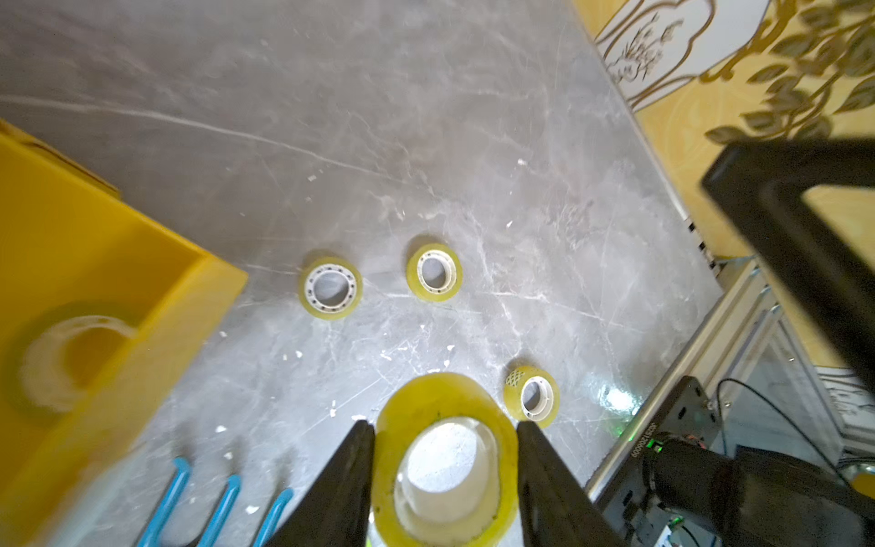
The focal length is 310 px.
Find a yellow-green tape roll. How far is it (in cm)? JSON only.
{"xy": [435, 251], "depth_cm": 26.6}
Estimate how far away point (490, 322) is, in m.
0.290
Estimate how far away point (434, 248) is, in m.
0.264
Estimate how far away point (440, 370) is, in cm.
26.8
